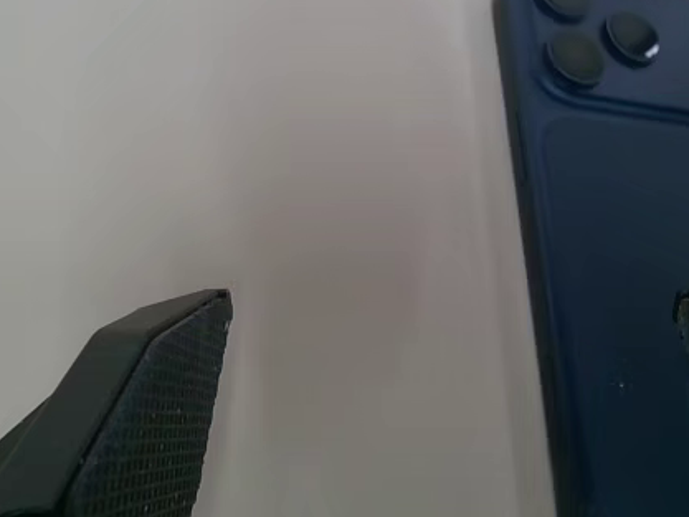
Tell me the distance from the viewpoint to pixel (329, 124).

14.4 centimeters

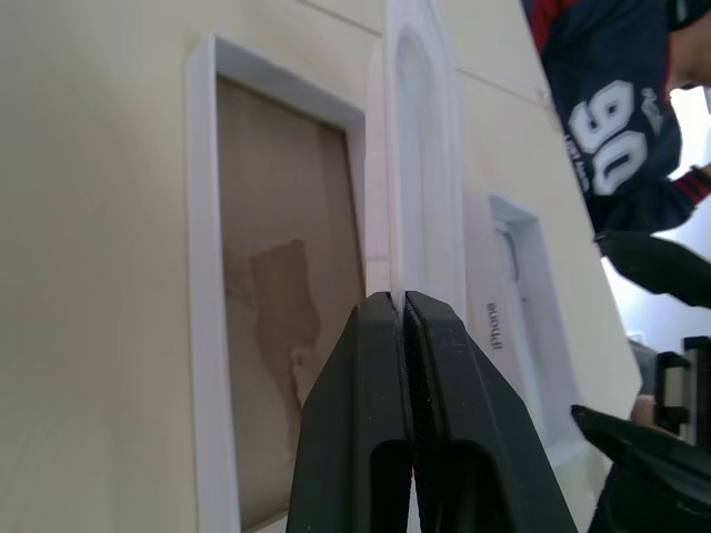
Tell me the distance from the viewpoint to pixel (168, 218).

15.4 centimeters

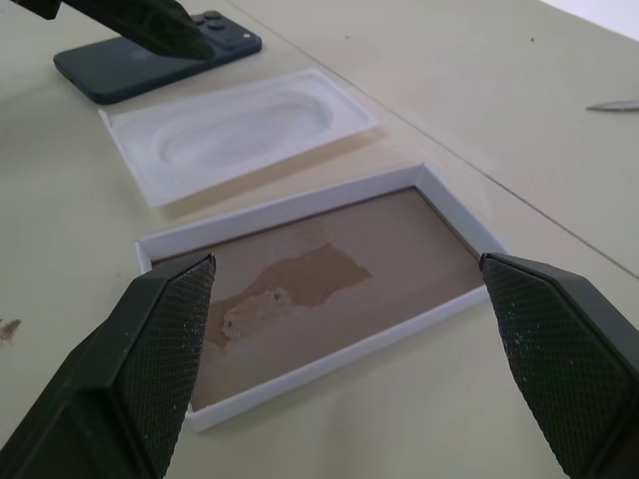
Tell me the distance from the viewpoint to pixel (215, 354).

17.6 centimeters

